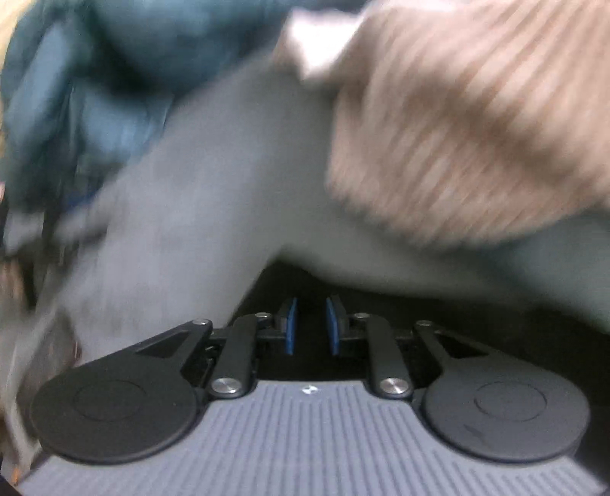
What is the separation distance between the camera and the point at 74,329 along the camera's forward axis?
0.582 feet

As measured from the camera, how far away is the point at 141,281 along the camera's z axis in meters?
0.19

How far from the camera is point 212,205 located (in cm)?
21.9

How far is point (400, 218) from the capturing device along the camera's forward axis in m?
0.16

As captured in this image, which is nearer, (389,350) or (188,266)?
(389,350)

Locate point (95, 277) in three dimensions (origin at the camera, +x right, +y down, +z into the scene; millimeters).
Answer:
(-200, 35, 207)

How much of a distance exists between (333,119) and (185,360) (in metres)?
0.24

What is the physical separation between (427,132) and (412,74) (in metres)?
0.03

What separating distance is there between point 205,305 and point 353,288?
9.2cm

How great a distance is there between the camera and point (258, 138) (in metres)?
0.26

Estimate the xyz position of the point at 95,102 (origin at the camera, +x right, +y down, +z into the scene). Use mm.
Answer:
(-307, -195, 283)

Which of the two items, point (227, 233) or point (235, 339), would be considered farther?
point (227, 233)

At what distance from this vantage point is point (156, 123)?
360 millimetres

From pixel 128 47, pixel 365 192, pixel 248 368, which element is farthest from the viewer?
pixel 128 47

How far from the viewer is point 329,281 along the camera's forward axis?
0.15 meters

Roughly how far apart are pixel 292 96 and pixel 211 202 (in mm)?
163

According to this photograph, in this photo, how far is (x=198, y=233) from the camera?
0.673 feet
